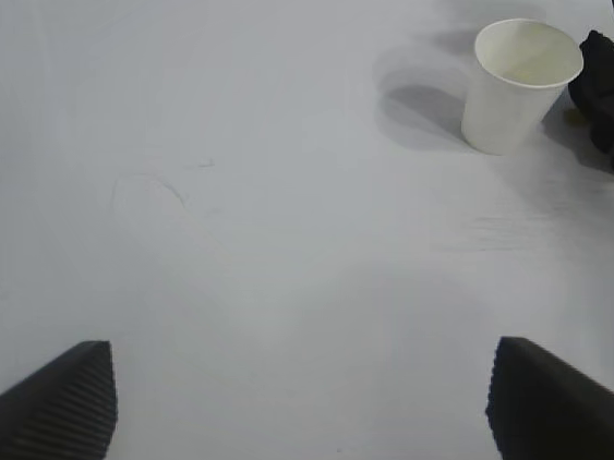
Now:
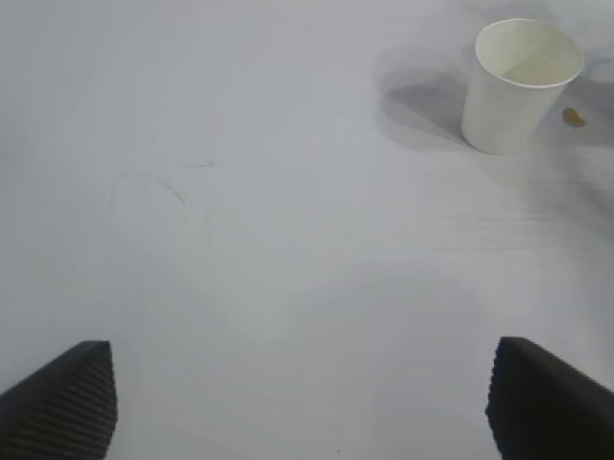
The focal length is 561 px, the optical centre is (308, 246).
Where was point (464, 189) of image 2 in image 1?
[463, 189]
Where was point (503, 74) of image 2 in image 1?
[503, 75]
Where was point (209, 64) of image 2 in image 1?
[209, 65]
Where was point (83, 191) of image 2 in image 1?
[83, 191]
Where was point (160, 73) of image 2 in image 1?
[160, 74]
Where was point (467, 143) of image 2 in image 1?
[467, 143]
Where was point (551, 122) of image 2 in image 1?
[551, 122]
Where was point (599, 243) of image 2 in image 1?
[599, 243]
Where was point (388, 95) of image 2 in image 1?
[388, 96]
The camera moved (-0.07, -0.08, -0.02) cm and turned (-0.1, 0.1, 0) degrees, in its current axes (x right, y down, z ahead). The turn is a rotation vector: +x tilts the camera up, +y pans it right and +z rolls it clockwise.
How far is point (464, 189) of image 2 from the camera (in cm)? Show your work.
In image 1: (463, 189)
Lens distortion: small
With the camera's turn undone = (463, 189) rotated by (0.1, -0.1, 0) degrees = (462, 188)
Disparity in x = 462 − 464 = -2 px, too small to triangulate
Depth ≈ 42.9 cm
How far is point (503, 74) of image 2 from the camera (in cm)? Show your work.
In image 1: (503, 75)
Lens distortion: small
With the camera's turn undone = (503, 75) rotated by (0.1, -0.1, 0) degrees = (502, 74)
Disparity in x = 502 − 503 = -1 px, too small to triangulate
Depth ≈ 44.5 cm
